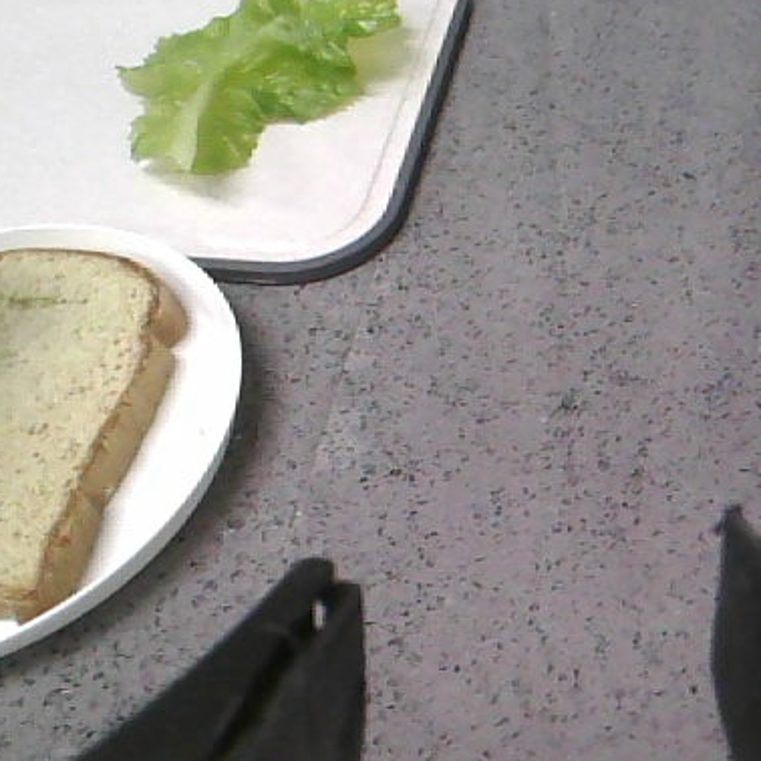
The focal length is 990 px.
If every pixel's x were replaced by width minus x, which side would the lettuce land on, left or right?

right

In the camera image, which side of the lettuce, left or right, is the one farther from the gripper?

left

